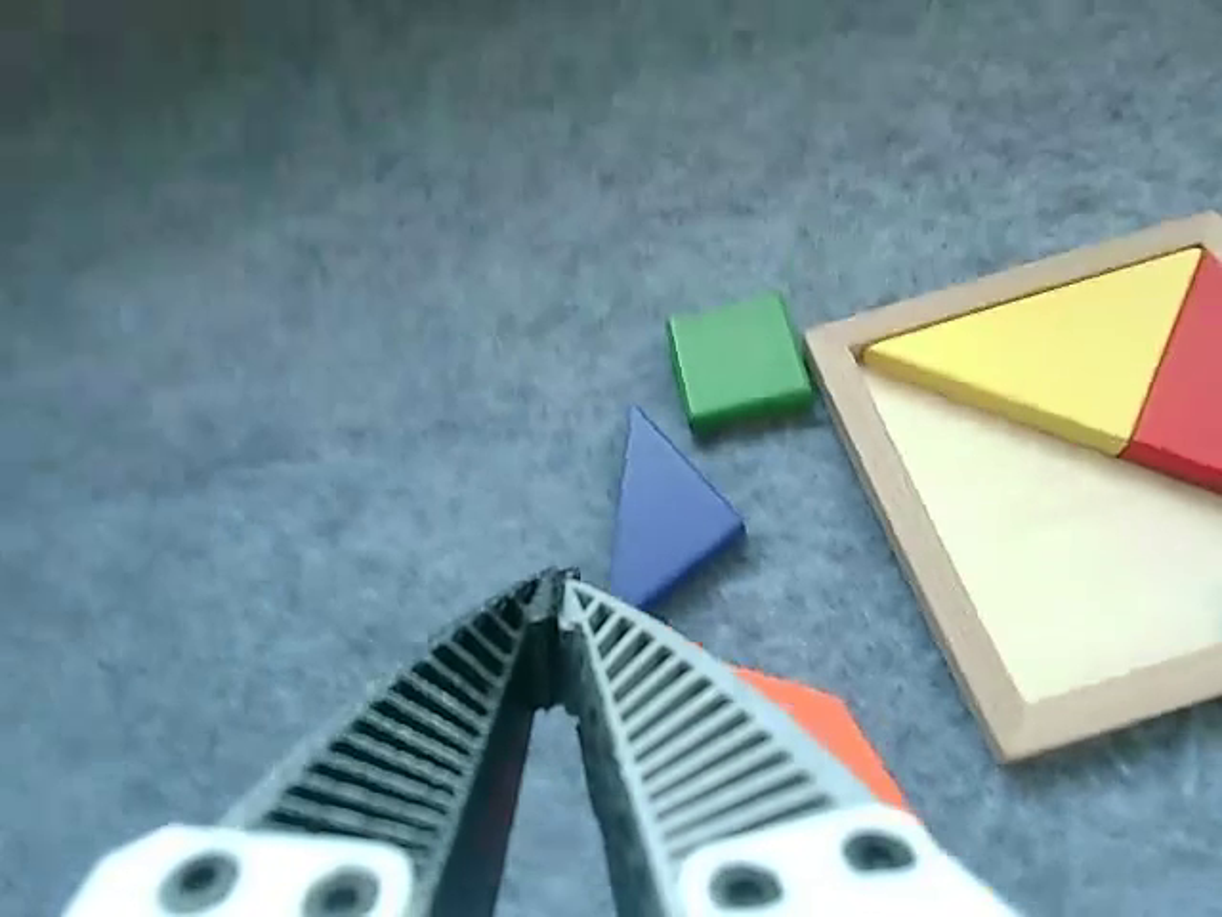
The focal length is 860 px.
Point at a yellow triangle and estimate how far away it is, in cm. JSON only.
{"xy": [1062, 358], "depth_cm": 22.6}
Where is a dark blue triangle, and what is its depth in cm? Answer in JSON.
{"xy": [673, 520], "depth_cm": 22.7}
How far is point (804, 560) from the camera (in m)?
0.225
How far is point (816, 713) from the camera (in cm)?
19.9
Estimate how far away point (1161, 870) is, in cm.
18.2
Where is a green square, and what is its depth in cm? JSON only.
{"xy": [739, 371], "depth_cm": 24.0}
